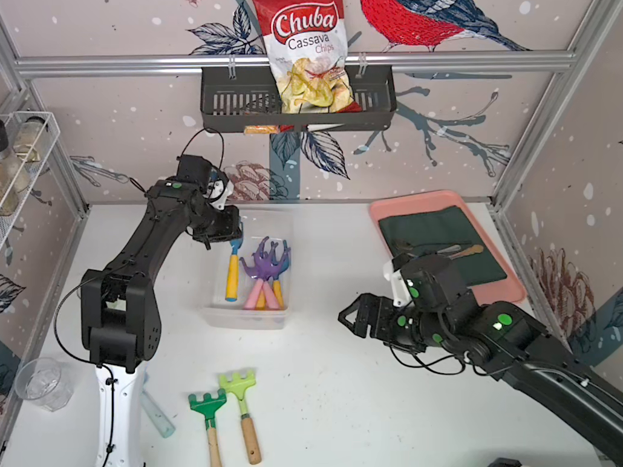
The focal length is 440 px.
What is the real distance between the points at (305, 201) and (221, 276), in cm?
36.0
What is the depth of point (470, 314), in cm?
56.7
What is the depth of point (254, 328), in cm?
99.2
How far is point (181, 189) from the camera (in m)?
0.743
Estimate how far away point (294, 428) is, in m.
0.846
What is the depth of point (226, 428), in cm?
83.8
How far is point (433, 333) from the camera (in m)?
0.592
